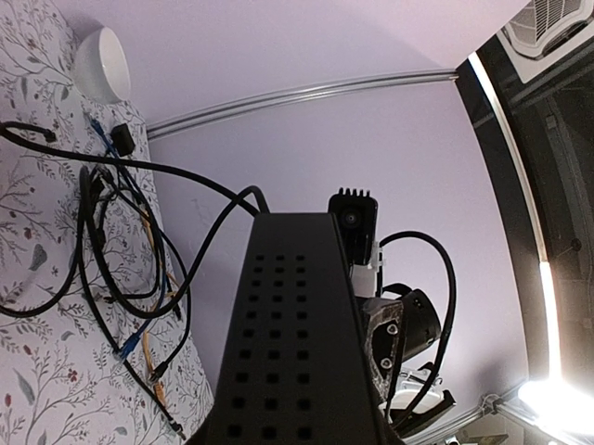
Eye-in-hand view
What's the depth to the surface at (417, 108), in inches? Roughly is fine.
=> 34 inches
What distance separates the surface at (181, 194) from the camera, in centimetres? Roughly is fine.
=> 75 centimetres
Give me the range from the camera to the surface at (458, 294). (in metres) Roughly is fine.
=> 0.80 metres
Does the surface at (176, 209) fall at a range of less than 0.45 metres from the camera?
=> no
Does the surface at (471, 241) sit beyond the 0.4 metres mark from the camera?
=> yes
